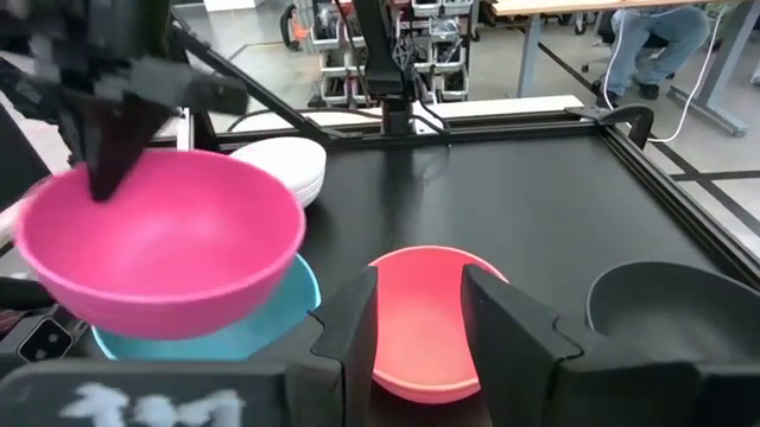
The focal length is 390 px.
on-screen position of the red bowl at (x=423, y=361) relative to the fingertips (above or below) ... below
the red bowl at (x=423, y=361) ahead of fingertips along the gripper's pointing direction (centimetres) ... 17.4
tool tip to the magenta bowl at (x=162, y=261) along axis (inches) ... 5.5
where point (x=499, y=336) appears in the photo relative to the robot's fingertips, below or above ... below
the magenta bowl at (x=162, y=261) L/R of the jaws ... left
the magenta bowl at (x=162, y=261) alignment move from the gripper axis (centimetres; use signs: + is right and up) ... -16.3, -6.7
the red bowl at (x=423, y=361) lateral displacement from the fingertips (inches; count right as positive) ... 1.0
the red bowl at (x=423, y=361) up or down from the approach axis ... down
